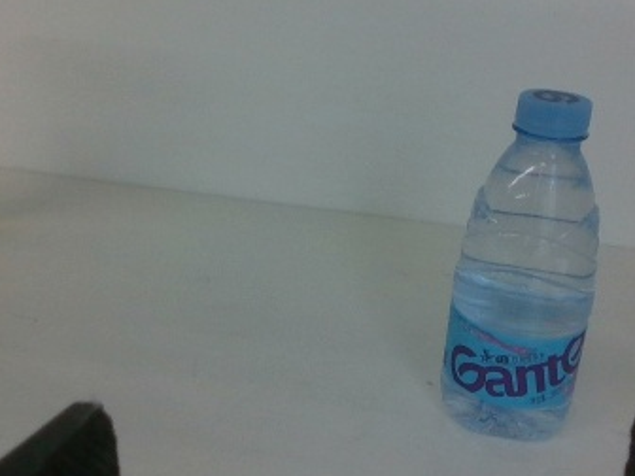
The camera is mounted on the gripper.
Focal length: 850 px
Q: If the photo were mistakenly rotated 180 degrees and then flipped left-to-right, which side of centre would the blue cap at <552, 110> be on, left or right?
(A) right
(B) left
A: A
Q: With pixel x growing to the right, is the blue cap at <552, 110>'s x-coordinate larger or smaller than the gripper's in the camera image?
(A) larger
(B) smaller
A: A
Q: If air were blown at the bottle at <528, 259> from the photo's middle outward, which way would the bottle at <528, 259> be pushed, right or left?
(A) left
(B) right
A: B
